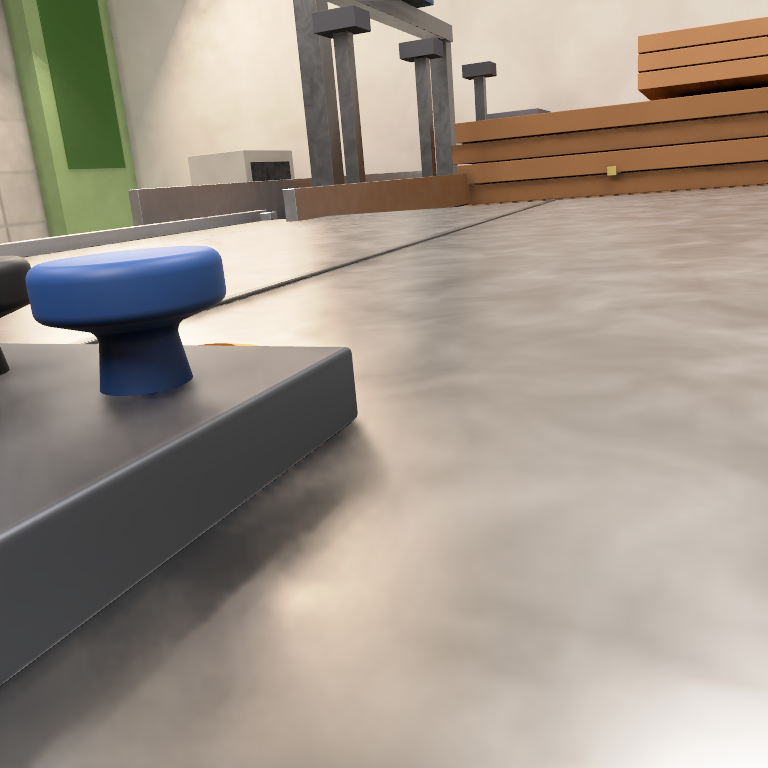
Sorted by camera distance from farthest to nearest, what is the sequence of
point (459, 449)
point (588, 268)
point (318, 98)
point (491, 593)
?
point (318, 98) → point (588, 268) → point (459, 449) → point (491, 593)

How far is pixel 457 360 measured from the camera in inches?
11.29

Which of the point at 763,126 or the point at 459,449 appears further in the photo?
the point at 763,126

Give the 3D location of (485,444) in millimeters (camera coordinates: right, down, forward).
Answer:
(27, 16, 196)

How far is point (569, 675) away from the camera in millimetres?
105

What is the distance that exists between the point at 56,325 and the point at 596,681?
0.14 meters

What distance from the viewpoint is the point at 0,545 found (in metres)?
0.11

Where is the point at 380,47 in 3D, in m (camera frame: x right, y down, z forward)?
(-0.020, -1.915, 4.191)

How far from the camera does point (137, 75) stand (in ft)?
15.96

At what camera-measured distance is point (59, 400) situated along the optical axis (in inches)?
7.36

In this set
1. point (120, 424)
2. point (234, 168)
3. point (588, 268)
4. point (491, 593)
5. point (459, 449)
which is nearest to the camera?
point (491, 593)

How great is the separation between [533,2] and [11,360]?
418.0cm

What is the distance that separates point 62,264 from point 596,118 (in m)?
2.64

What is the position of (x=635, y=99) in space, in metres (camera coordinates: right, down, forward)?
(1.284, -1.452, 3.759)

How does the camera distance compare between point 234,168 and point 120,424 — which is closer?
point 120,424

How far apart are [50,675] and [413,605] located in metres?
0.06

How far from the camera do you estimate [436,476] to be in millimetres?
178

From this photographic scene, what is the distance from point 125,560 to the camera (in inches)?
5.34

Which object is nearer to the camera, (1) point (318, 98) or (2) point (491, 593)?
(2) point (491, 593)

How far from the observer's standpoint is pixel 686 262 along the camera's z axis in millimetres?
493

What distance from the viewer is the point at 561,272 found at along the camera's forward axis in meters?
0.50

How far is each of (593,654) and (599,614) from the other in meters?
0.01

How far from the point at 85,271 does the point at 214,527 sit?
65 mm
